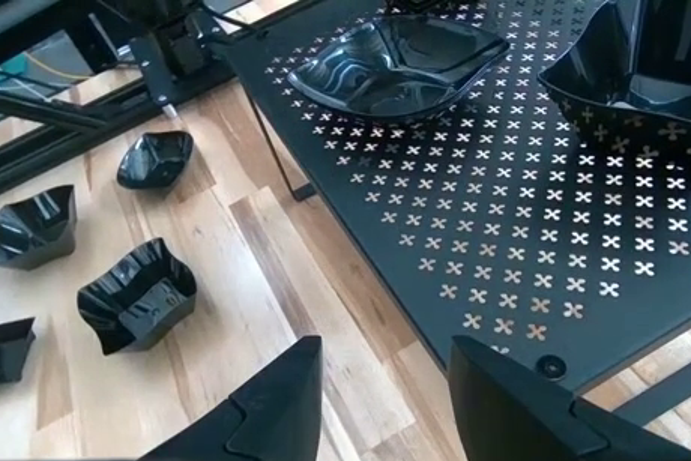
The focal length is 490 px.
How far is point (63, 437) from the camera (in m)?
0.368
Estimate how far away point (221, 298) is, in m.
0.414
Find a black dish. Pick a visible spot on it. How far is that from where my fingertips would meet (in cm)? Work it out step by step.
Where the fingertips would meet: pixel (393, 353), depth: about 10.9 cm
Black dish: pixel (137, 301), depth: about 41.9 cm
Forward = object depth - fingertip depth = 41.9 - 10.9 = 31.0 cm
Right of the fingertips: about -19.1 cm
Down from the fingertips: about 0.8 cm
Straight-line distance = sqrt(forward^2 + right^2 + down^2) = sqrt(31.0^2 + (-19.1)^2 + 0.8^2) = 36.4 cm
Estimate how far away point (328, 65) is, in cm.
26.3
